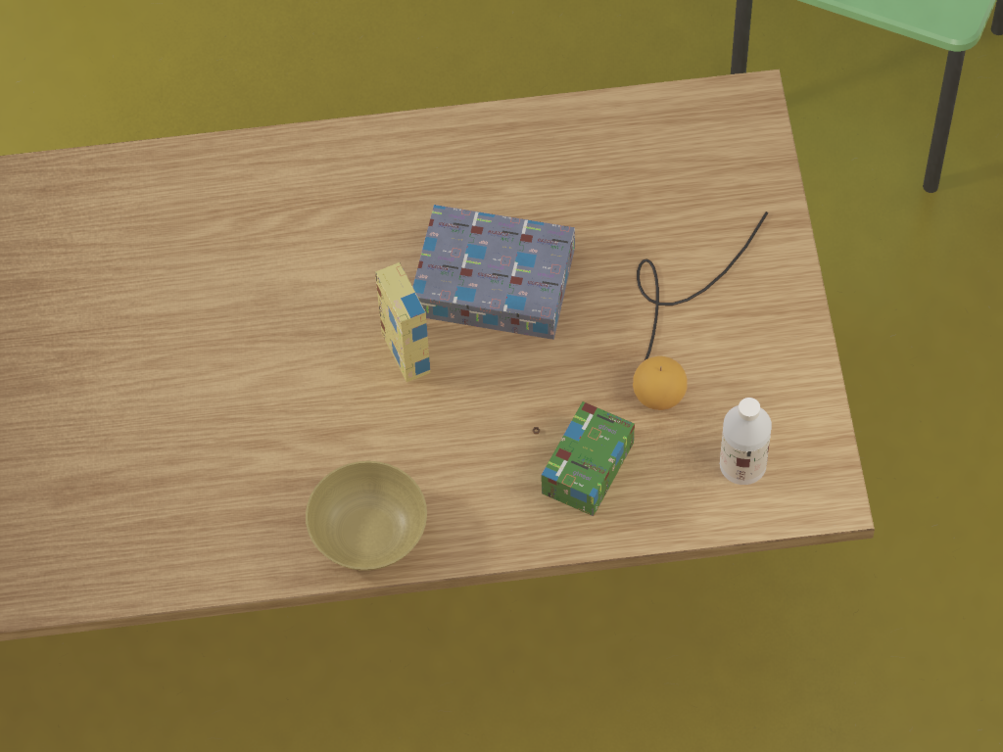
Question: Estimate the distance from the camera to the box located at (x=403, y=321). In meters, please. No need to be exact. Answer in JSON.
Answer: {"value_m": 4.2}

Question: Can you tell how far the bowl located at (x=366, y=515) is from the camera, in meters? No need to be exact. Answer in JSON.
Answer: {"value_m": 4.2}

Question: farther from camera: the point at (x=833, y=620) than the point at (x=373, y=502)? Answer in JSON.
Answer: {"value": true}

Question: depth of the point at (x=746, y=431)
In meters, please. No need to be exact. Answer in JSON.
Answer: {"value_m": 4.1}

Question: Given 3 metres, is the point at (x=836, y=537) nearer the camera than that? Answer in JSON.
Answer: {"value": false}

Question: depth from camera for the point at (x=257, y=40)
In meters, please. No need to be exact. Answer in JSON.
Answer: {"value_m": 5.5}

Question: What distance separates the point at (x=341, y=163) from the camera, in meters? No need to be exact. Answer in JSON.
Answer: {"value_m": 4.5}

